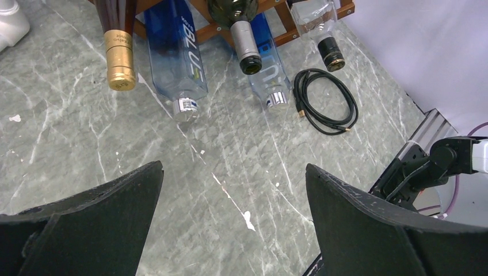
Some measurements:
<question>For grasp planning: is the width of the silver cap @ x=185, y=107 less than 0.02 m? (yes/no)</question>
<answer>No</answer>
<question>Toward the silver cap @ x=185, y=107, how far does the blue bottle @ x=176, y=66 need to go in each camera direction: left/right, up/down, forward/back? In m, please.</question>
<answer>0.013 m right; 0.058 m down; 0.004 m back</answer>
